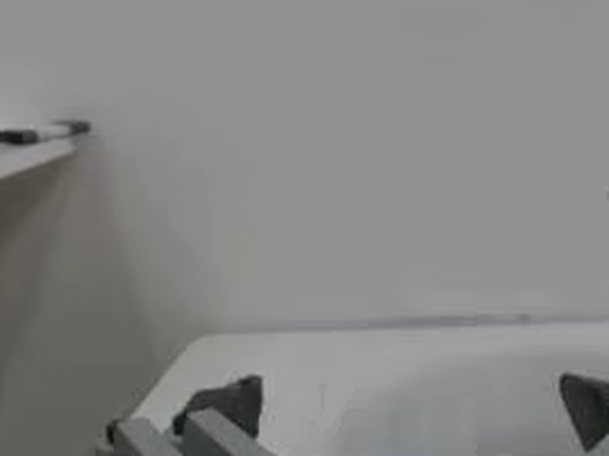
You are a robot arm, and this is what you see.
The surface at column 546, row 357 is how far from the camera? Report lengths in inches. 24.4 in.
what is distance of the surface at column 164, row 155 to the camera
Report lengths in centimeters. 73.6 cm.
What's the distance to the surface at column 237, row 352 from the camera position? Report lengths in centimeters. 70.8 cm.
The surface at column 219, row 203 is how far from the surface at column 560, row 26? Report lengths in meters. 0.356 m.
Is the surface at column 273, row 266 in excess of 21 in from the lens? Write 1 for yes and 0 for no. 1
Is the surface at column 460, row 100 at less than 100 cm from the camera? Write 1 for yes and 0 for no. 1
